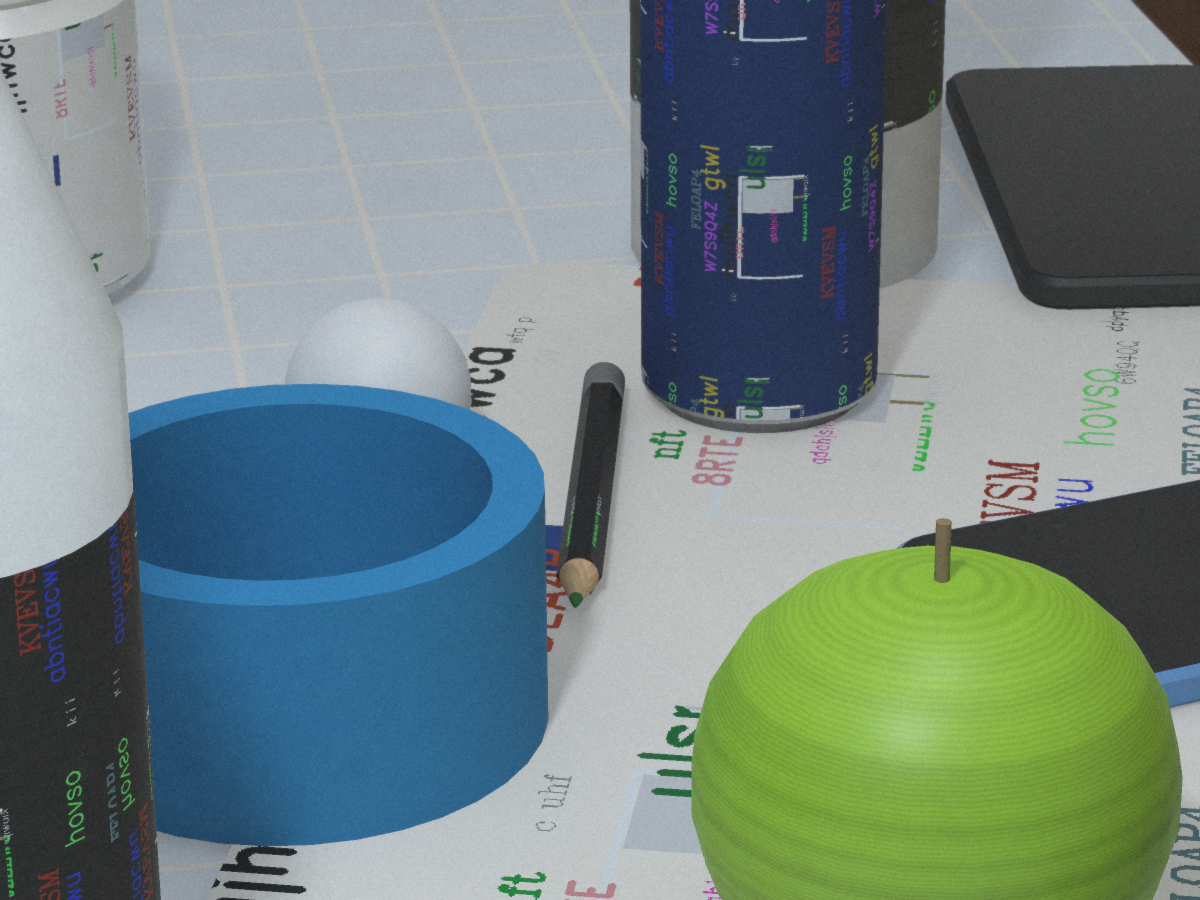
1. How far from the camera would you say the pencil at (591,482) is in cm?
around 78.1 centimeters
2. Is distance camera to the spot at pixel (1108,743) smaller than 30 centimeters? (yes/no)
no
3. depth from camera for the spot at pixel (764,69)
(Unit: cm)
around 78.5 centimeters
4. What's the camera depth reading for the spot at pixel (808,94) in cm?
around 78.8 centimeters
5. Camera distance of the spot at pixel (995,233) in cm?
around 93.7 centimeters
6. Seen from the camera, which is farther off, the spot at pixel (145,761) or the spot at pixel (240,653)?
the spot at pixel (240,653)
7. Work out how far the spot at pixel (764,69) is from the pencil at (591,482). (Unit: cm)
around 9.4 centimeters
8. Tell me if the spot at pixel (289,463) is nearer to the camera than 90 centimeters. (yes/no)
yes
